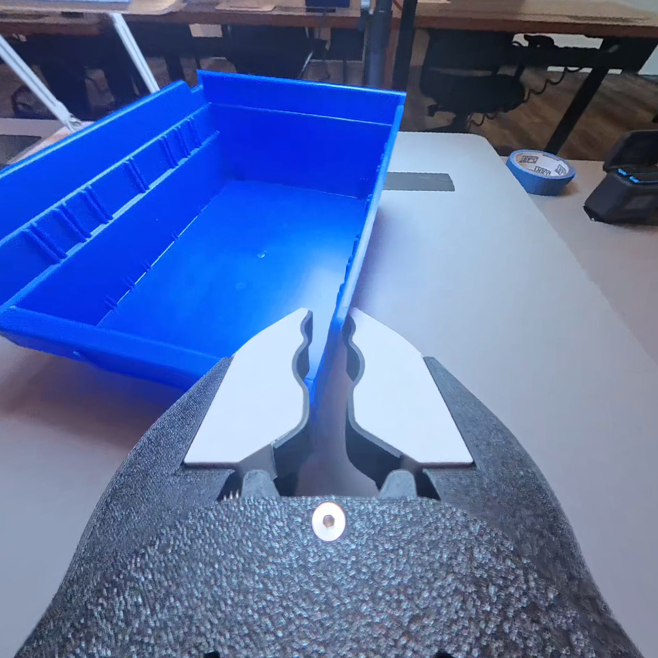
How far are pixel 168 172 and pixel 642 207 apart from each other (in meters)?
0.58

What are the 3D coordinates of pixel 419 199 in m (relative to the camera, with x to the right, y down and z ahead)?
(0.113, -0.161, 0.344)

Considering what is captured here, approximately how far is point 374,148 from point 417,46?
1818mm

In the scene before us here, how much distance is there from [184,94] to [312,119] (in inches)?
4.81

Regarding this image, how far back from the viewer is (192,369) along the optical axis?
0.13m

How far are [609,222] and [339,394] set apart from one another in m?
0.47

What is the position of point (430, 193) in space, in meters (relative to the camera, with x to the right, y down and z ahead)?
(0.130, -0.173, 0.352)

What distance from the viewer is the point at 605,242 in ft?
1.18

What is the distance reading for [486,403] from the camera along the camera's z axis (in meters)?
0.19

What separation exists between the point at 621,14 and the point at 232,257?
2.14 m

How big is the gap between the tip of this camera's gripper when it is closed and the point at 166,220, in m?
0.22

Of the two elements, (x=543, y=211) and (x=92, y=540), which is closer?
(x=92, y=540)

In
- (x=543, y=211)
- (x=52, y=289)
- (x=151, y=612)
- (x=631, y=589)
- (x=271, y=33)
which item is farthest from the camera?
(x=271, y=33)

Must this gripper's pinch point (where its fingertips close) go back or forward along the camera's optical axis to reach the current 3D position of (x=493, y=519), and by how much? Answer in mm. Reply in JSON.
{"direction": "back", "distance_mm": 91}

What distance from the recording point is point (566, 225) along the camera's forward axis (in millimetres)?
377

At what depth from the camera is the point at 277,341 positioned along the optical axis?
10.3cm

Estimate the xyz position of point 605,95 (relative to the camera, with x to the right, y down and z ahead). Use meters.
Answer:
(2.940, -2.488, 2.936)

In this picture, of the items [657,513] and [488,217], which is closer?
[657,513]

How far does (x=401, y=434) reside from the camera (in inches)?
2.73

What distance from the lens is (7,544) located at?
142 mm

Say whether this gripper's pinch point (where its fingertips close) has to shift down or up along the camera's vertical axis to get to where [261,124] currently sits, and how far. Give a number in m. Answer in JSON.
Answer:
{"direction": "up", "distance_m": 0.210}

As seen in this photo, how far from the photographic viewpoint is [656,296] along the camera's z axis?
303mm

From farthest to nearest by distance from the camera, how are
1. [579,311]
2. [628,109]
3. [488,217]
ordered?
1. [628,109]
2. [488,217]
3. [579,311]

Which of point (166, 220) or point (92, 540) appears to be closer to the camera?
point (92, 540)

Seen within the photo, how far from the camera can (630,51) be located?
3.893 feet

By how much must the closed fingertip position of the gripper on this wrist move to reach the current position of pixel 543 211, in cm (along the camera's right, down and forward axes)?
(30.8, -16.1, 25.3)

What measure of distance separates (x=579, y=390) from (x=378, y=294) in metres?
0.16
